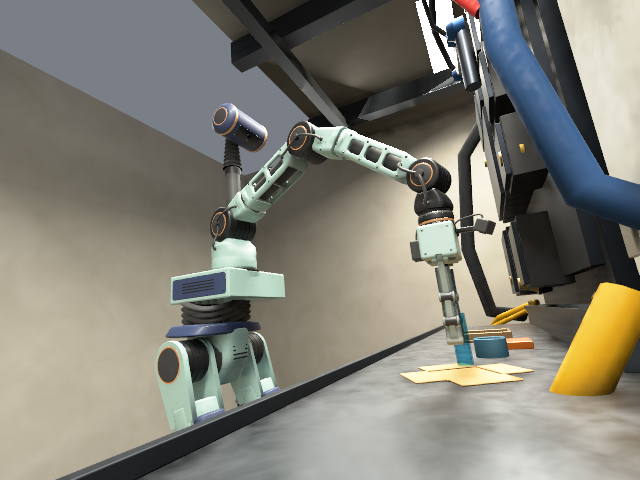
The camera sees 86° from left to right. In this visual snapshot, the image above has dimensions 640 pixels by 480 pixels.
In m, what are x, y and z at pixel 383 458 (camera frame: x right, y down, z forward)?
(0.050, 0.172, 0.268)

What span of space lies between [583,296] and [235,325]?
0.948m

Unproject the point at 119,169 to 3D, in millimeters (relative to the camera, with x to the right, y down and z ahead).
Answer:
(-1850, -650, 3139)

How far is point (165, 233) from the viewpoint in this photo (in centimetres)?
347.2

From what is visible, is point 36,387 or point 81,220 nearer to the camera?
point 36,387

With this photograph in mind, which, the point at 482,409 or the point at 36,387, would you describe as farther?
the point at 36,387

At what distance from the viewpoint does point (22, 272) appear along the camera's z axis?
234.6 centimetres

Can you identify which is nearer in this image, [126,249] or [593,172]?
[593,172]

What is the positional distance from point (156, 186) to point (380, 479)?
12.250 feet

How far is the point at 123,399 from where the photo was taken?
2803mm

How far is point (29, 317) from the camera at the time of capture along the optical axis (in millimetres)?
2337

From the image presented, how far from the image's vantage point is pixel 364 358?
0.748 metres

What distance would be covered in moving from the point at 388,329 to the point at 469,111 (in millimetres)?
2461

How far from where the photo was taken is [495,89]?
970 millimetres

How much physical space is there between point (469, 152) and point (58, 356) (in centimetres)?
316.5

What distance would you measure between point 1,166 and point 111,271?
1042 millimetres

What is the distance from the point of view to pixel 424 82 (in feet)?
10.081

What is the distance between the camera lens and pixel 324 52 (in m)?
2.748

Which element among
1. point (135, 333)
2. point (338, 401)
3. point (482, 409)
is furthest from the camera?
point (135, 333)

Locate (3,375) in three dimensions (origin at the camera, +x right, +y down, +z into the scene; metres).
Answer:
(-2.012, 0.861, 2.163)

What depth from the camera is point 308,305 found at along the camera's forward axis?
13.363 feet

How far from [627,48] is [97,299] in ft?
10.764

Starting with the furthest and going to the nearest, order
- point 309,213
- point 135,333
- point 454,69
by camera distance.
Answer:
point 309,213 → point 135,333 → point 454,69
